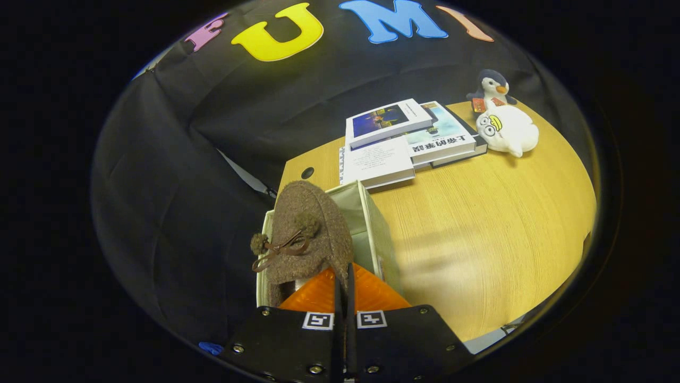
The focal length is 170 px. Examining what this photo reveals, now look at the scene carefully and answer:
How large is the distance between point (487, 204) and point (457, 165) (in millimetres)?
135

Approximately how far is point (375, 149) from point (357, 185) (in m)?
0.21

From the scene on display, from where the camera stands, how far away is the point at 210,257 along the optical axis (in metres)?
0.56

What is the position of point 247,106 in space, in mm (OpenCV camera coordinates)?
(-420, -455, 565)

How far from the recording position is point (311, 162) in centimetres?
66.1

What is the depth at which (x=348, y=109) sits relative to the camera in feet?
2.03

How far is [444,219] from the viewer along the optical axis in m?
0.31

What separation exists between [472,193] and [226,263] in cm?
95.4

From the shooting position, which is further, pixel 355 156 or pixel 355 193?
pixel 355 156

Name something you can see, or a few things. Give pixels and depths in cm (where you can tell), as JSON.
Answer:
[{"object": "white plush toy", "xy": [507, 130]}, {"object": "penguin toy", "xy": [491, 88]}, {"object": "brown shoe", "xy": [308, 234], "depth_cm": 15.0}, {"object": "wood table", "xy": [478, 234], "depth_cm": 26.1}, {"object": "open box", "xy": [380, 234]}]

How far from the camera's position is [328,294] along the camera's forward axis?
0.09m

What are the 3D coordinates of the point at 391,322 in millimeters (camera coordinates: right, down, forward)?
(21, 66, 58)

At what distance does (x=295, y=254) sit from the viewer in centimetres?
14.3

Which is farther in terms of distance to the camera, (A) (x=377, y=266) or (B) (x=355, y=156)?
(B) (x=355, y=156)

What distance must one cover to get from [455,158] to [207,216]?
959 mm

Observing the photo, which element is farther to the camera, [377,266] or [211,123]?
[211,123]

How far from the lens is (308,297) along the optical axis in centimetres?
8.9

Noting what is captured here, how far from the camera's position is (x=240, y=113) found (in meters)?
0.59
